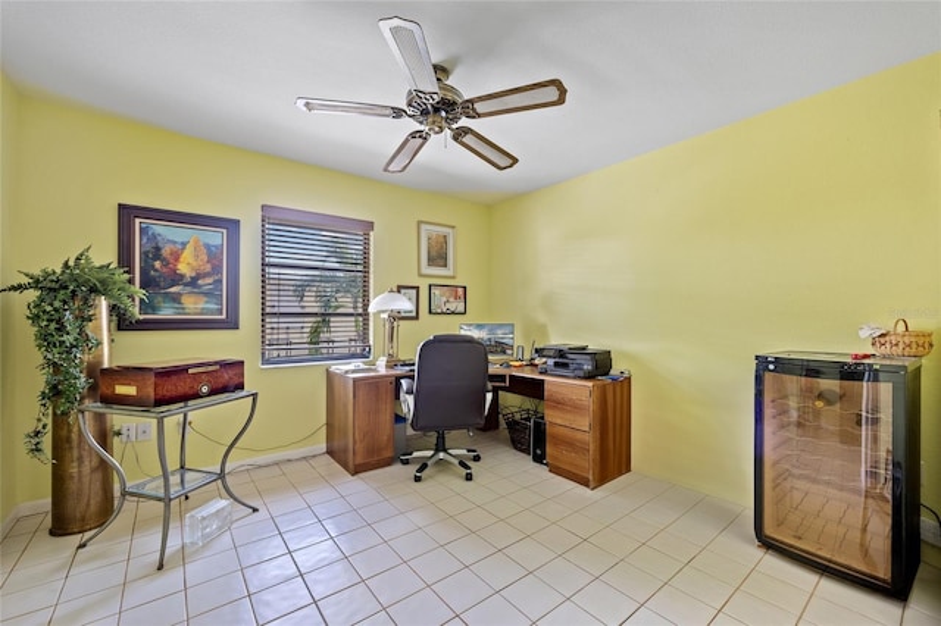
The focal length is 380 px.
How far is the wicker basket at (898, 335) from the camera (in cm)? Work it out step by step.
Endpoints: (871, 340), (933, 343)
Physical span ≈ 29.4 cm
Span in pixels = √((933 - 871)² + (343 - 340)²) = 62 px
Distance = focal length × physical span / span in pixels = 380 × 29.4 / 62 = 180.2 cm
